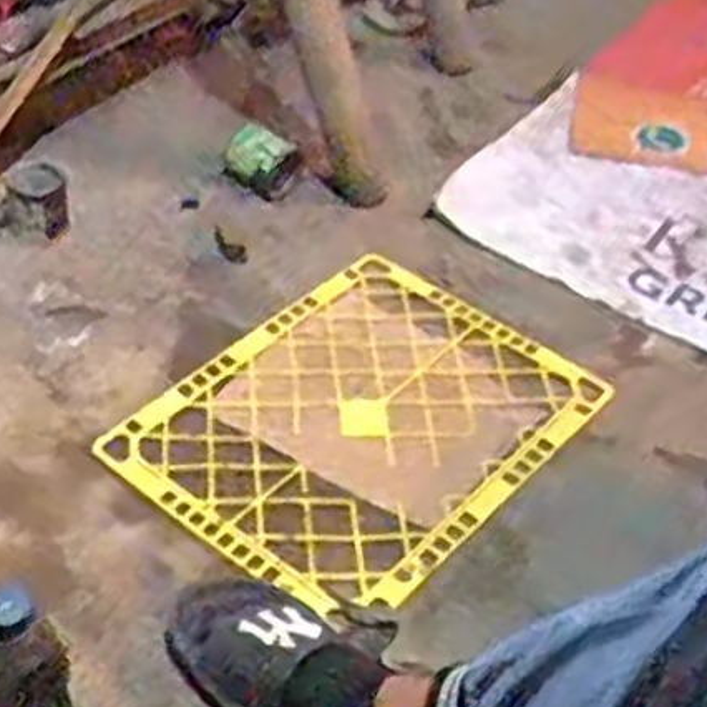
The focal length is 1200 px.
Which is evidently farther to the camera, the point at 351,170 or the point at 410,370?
the point at 351,170

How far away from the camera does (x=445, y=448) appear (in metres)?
1.14

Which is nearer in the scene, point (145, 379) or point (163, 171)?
point (145, 379)

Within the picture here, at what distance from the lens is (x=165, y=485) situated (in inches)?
42.45

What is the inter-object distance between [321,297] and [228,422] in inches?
7.58

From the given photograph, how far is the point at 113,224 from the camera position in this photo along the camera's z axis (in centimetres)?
128.8

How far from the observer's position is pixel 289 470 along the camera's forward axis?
3.626 feet

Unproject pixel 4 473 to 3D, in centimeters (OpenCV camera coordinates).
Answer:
(-29.1, 10.0, 98.5)

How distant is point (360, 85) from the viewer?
1331mm

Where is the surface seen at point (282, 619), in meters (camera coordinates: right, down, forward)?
(-0.054, 0.202, 0.904)

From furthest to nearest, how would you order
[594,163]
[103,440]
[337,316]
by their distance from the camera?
[594,163] > [337,316] > [103,440]

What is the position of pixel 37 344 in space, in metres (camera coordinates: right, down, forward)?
(-0.323, -0.009, 1.215)

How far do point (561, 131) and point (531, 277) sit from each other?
0.775ft

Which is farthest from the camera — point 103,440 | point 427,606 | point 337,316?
point 337,316

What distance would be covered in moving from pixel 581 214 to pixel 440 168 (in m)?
0.17

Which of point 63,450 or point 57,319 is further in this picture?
point 57,319

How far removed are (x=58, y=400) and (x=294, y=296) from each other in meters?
0.28

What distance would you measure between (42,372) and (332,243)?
0.36 m

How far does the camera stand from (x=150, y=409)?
1151 mm

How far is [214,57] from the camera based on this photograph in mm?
1323

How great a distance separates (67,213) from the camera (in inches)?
50.28

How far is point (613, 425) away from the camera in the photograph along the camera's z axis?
1.16 metres

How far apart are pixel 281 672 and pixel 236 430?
1.044 ft
